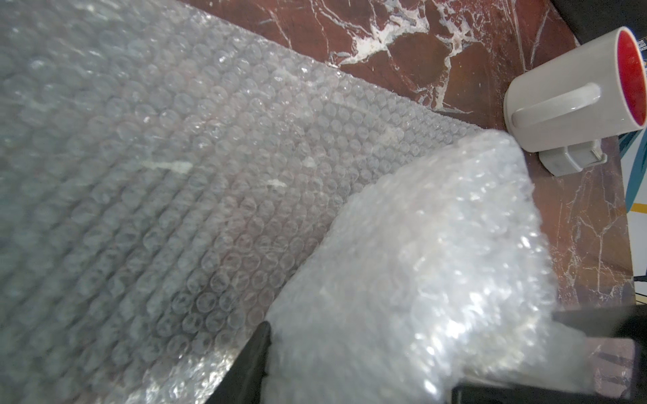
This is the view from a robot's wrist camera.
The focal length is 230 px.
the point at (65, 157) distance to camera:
0.098 m
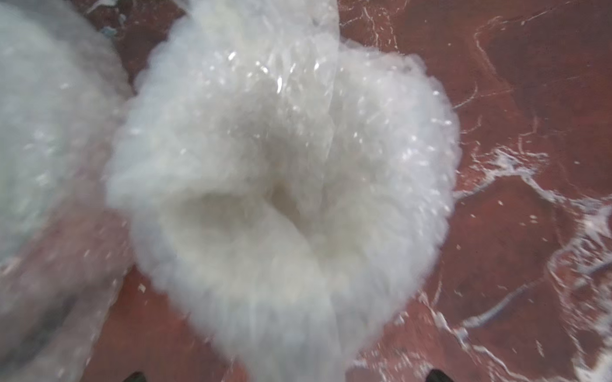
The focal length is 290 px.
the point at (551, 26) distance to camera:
0.224 m
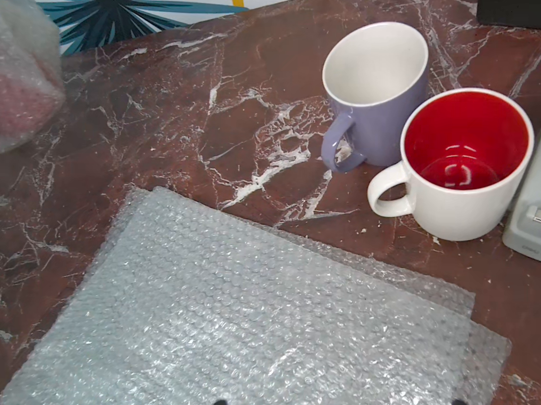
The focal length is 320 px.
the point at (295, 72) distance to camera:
0.434 m
